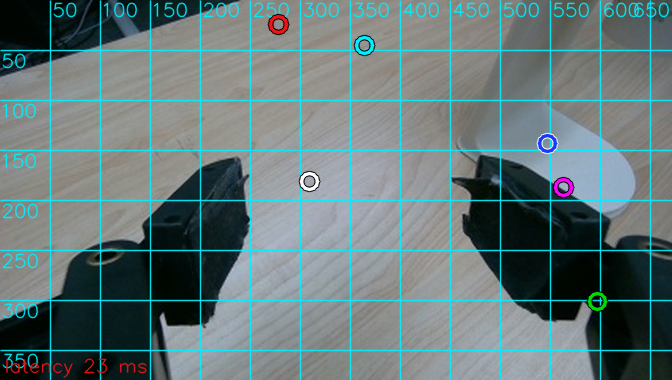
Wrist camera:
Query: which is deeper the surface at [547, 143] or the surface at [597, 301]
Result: The surface at [547, 143].
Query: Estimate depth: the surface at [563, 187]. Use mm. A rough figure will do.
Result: About 268 mm.
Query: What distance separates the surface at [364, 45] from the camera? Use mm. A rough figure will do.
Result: About 400 mm.
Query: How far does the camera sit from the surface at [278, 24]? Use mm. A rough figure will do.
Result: About 425 mm.
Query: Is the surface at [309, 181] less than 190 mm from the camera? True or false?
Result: False.
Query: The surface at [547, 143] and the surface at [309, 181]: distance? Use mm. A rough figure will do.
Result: About 207 mm.
